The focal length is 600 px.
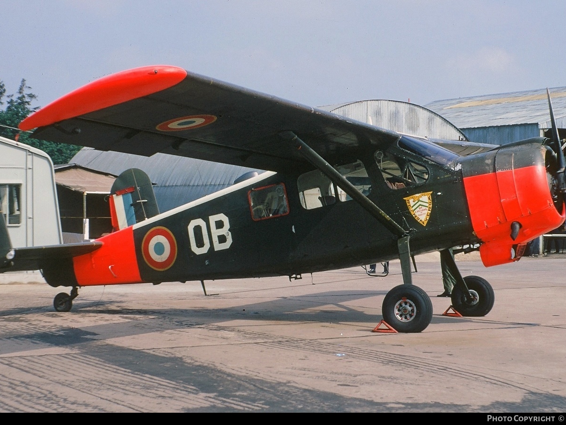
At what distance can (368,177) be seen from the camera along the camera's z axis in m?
8.59

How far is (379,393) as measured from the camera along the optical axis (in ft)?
16.0

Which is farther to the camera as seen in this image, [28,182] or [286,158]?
[28,182]

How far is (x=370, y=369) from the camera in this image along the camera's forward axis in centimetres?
581

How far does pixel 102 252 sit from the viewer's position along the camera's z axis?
1032 cm

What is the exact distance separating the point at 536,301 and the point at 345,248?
16.7 ft

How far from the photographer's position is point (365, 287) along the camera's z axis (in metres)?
15.1

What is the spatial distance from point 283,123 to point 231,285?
29.8 ft

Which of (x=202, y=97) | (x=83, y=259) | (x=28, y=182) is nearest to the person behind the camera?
(x=202, y=97)

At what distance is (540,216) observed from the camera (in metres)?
7.51

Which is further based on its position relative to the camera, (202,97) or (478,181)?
(478,181)

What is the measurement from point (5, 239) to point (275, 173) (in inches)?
172

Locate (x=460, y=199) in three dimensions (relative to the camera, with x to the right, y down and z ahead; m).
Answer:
(2.29, -0.17, 7.87)

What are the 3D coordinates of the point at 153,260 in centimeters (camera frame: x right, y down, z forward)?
(-214, 79, 995)

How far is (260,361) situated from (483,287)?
14.8ft

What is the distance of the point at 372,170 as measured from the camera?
28.2 ft

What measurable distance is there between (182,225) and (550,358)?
19.1ft

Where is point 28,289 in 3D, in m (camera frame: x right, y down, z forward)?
(-6.55, 1.97, 15.33)

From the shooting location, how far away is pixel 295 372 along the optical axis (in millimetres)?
5689

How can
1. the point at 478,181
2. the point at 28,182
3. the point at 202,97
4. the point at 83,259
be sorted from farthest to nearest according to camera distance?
the point at 28,182
the point at 83,259
the point at 478,181
the point at 202,97

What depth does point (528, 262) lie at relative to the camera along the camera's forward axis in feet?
85.2

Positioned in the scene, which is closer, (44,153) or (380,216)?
(380,216)

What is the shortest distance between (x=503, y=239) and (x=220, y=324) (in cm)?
421
